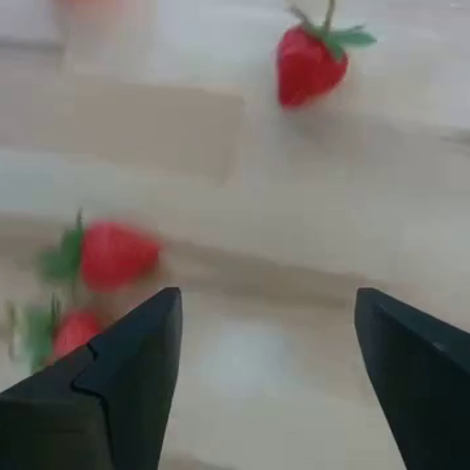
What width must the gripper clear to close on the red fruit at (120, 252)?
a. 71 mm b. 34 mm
b.
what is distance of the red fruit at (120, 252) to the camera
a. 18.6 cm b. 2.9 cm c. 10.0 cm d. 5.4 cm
a.
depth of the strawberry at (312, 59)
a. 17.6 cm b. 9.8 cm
a.
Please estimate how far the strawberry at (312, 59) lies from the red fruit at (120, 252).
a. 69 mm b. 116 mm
b.
